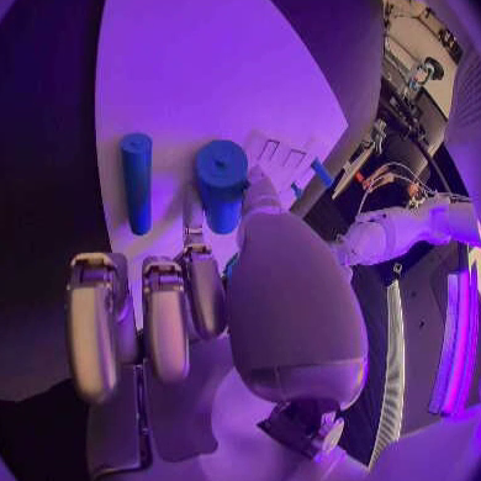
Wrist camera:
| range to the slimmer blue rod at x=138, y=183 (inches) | 3 |
